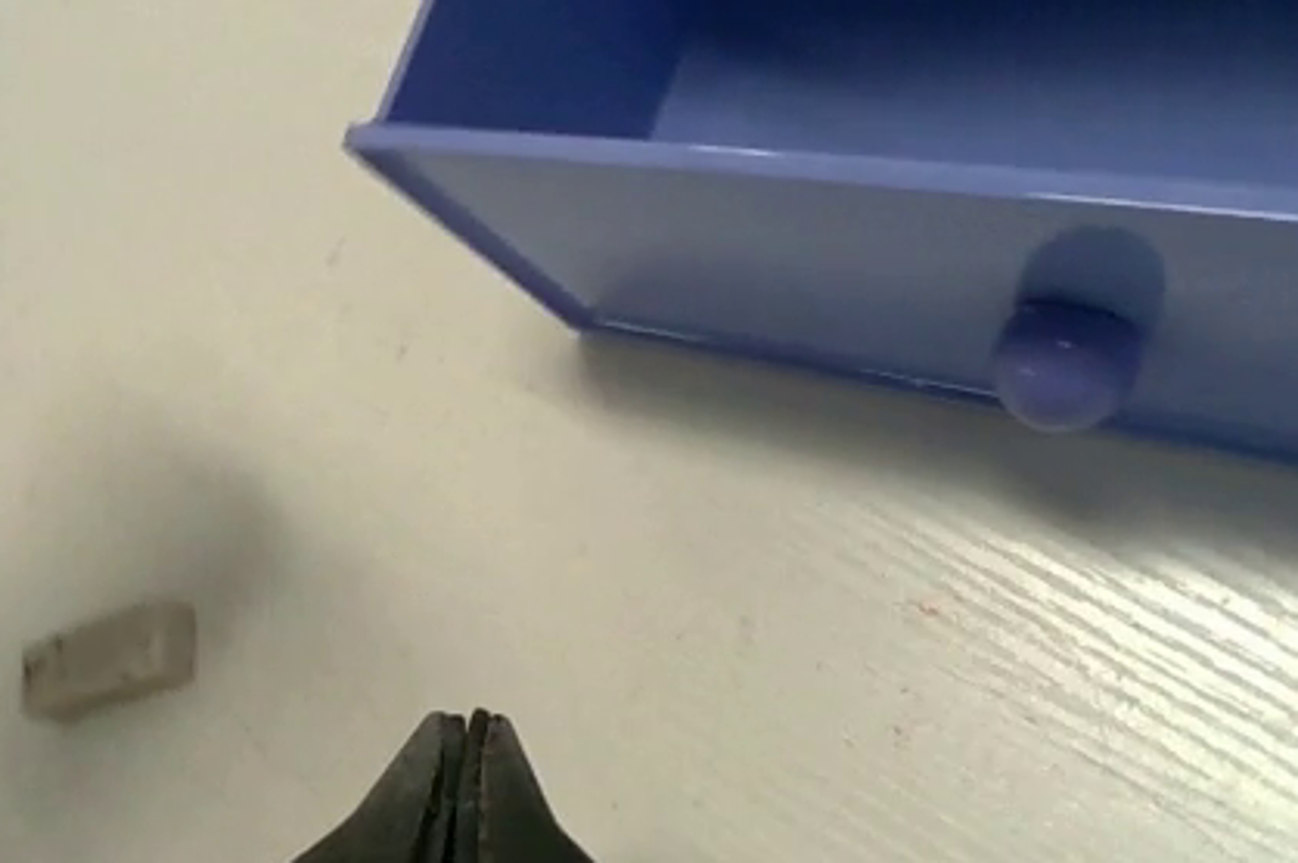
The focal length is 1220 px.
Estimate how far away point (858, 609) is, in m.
0.214
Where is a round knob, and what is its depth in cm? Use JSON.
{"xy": [1066, 358], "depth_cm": 16.1}
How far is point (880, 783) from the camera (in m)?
0.204
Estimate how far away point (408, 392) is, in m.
0.287
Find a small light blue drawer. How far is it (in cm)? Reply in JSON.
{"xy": [1116, 138], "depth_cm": 20.9}
